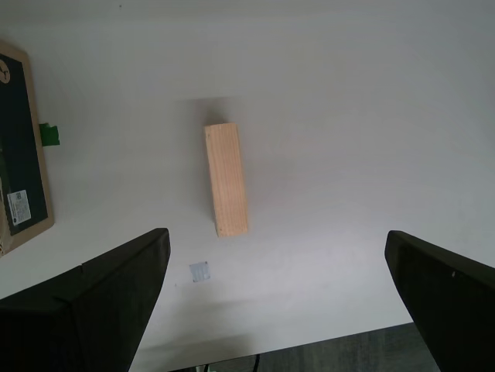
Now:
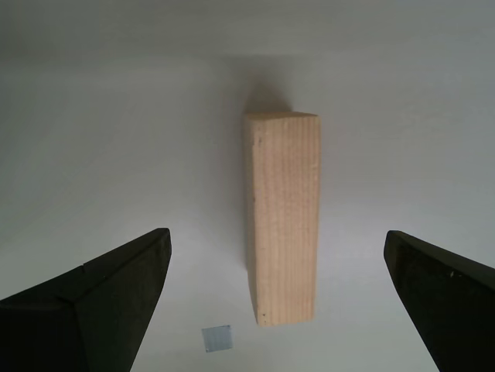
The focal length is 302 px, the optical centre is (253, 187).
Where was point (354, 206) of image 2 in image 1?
[273, 177]
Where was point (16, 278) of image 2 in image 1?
[75, 236]
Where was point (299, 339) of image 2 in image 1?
[253, 269]
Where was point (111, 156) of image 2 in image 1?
[131, 157]
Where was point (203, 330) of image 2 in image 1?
[190, 266]
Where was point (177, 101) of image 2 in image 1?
[167, 124]
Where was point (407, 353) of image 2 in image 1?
[326, 276]
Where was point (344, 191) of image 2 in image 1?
[266, 168]
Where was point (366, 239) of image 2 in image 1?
[285, 197]
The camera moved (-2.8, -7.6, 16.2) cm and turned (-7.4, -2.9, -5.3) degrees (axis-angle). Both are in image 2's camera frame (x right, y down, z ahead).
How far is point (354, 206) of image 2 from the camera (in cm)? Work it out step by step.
In image 1: (273, 177)
Lens distortion: small
Corrected for the turn = (273, 177) rotated by (7.4, 2.9, 5.3) degrees = (291, 140)
Shift in y = 140 - 206 = -66 px
Pixels from centre = 140 - 187 = -47 px
Depth = (focal length * move down - pixels from centre * move ahead) / shift = (302 * (-7.6) - (-47) * 16.2) / (-66) = (-2295.2 - (-761.4)) / (-66) = -1533.8 / (-66) = 23.2 cm
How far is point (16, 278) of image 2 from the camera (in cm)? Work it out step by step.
In image 1: (75, 236)
Lens distortion: small
Corrected for the turn = (75, 236) rotated by (7.4, 2.9, 5.3) degrees = (95, 181)
Shift in y = 181 - 278 = -97 px
Pixels from centre = 181 - 187 = -6 px
Depth = (focal length * move down - pixels from centre * move ahead) / shift = (302 * (-7.6) - (-6) * 16.2) / (-97) = (-2295.2 - (-97.2)) / (-97) = -2198 / (-97) = 22.7 cm
